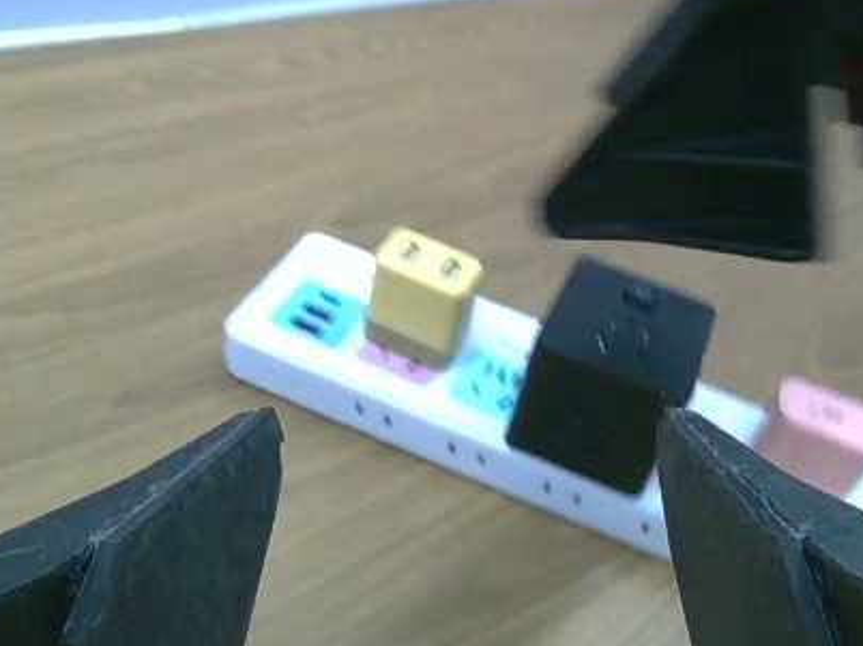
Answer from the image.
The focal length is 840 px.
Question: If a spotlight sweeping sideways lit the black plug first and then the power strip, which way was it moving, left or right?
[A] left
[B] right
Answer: [A] left

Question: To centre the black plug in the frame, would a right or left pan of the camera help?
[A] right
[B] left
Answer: [A] right

